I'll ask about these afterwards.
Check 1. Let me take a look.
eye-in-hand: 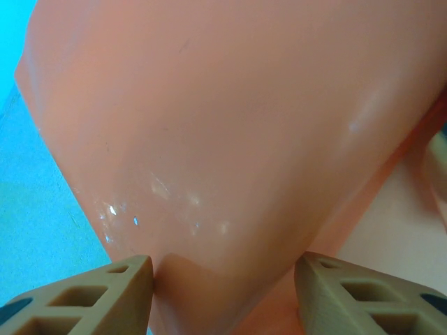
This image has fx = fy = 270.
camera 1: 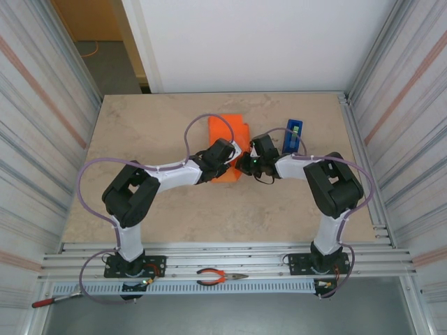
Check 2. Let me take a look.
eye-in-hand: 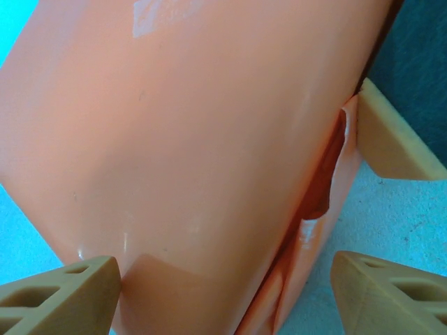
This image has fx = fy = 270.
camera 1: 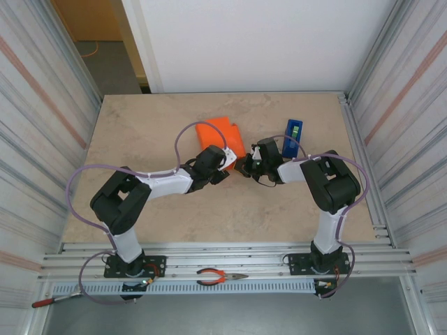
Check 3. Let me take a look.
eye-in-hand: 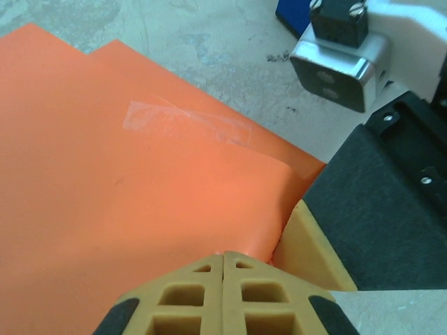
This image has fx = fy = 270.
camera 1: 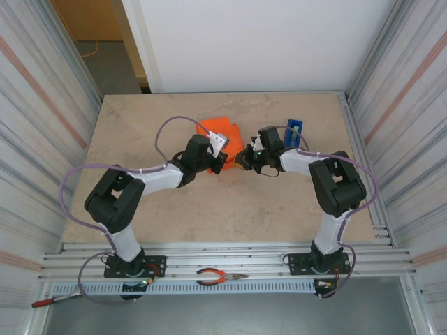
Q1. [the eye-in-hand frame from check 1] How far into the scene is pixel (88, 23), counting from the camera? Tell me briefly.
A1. 5.4 inches or so.

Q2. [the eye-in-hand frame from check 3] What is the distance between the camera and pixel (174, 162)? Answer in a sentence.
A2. It's roughly 5.1 inches from the lens.

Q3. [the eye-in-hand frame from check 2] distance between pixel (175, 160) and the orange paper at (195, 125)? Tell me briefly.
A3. Looks like 0.5 inches.

